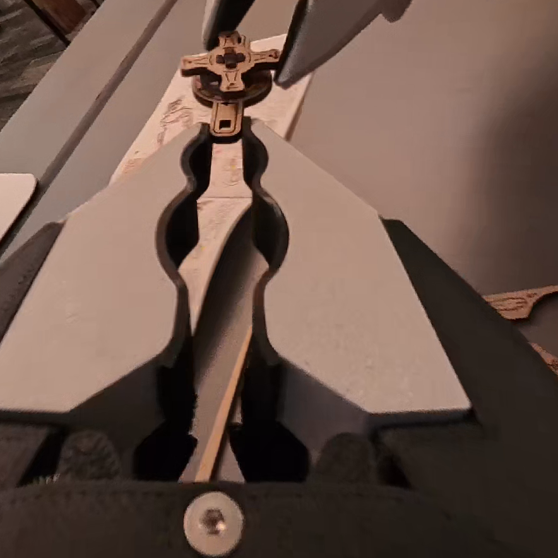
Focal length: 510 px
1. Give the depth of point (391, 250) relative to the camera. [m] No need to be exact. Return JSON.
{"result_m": 0.09}
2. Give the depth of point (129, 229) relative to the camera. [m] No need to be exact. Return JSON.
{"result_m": 0.09}
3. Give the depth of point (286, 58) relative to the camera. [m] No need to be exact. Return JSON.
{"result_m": 0.14}
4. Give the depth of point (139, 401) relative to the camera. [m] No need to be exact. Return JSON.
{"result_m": 0.07}
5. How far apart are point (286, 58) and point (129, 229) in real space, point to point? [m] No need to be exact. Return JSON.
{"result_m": 0.08}
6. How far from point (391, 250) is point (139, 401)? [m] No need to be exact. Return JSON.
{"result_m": 0.05}
